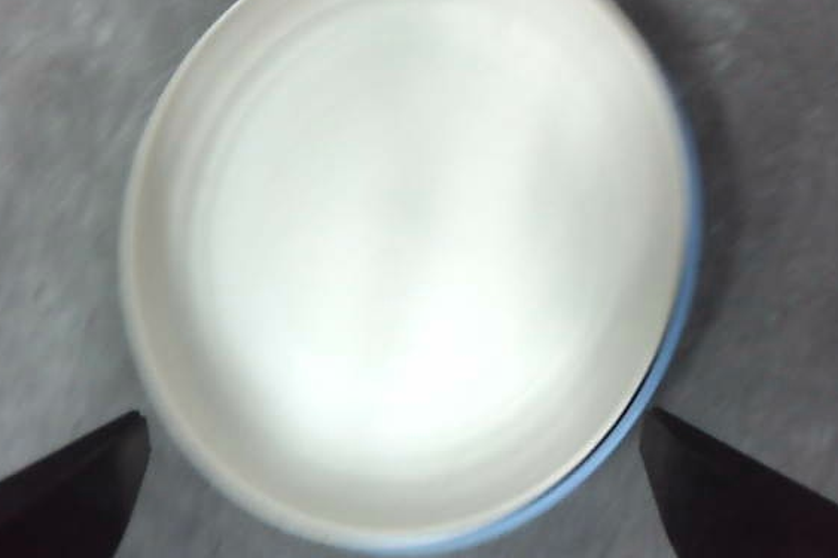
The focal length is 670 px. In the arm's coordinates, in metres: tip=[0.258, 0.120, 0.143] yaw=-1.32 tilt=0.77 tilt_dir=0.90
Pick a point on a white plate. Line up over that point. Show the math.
White plate: pixel (405, 228)
Going straight down, the gripper lands at: (559, 428)
Error right in the image ≈ -0.057 m
Error up in the image ≈ 0.073 m
Image right, in the arm's axes = (cos(yaw), sin(yaw)) = (cos(-1.32), sin(-1.32)) = (0.248, -0.969)
Image up, in the arm's axes = (-sin(yaw), cos(yaw)) = (0.969, 0.248)
Move = error right × image right + error up × image up = -0.057 × (0.248, -0.969) + 0.073 × (0.969, 0.248) = (0.057, 0.073) m
New position = tip + move = (0.258, 0.120) + (0.057, 0.073) = (0.315, 0.193) m
Length of the move = √(0.057² + 0.073²) = 0.093 m
Lined up already (within 0.02 m)? 0.093 ≥ 0.02, so no
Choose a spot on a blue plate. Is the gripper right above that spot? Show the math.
Blue plate: pixel (651, 392)
Going straight down, the gripper lands at: (559, 428)
Error right in the image ≈ 0.027 m
Error up in the image ≈ 0.011 m
Image right, in the arm's axes = (cos(yaw), sin(yaw)) = (cos(-1.32), sin(-1.32)) = (0.248, -0.969)
Image up, in the arm's axes = (-sin(yaw), cos(yaw)) = (0.969, 0.248)
Move = error right × image right + error up × image up = 0.027 × (0.248, -0.969) + 0.011 × (0.969, 0.248) = (0.017, -0.023) m
New position = tip + move = (0.258, 0.120) + (0.017, -0.023) = (0.275, 0.097) m
Length of the move = √(0.017² + (-0.023)²) = 0.029 m
Lined up (within 0.02 m)? 0.029 ≥ 0.02, so no
